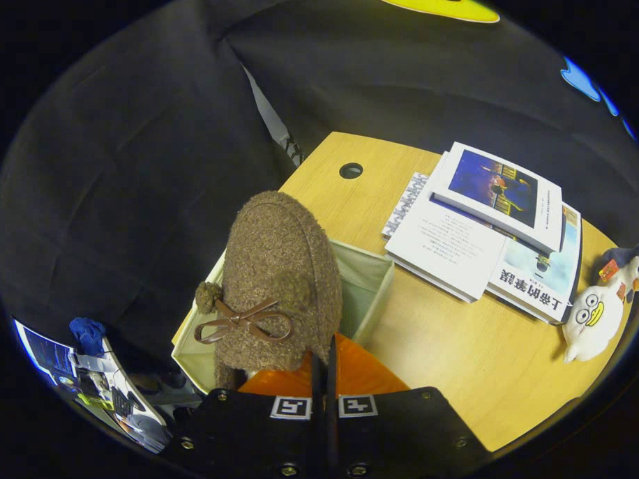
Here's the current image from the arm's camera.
From where the camera is, is the spot at pixel (443, 150) the more distant one compared to the spot at pixel (502, 347)? True or false?
Answer: true
Which has more distance from the camera: the spot at pixel (264, 351) or the wooden counter seen at (464, 348)?
Answer: the wooden counter seen at (464, 348)
Is the spot at pixel (231, 298) nearer to the camera than the spot at pixel (478, 268), or the other way round?
Answer: the spot at pixel (231, 298)
Does the spot at pixel (457, 314) fall at a range of less than 0.2 meters from the camera? True or false?
Answer: false
Looking at this photo, what's the depth of the spot at pixel (265, 132) in m?
Answer: 0.802 meters
What is the Euclidean distance between the wooden counter seen at (464, 348) and the spot at pixel (231, 298) in m?
Answer: 0.348 meters
Calculate the distance from the spot at pixel (265, 132) to the spot at pixel (264, 351). Use m.
Answer: 0.913 meters
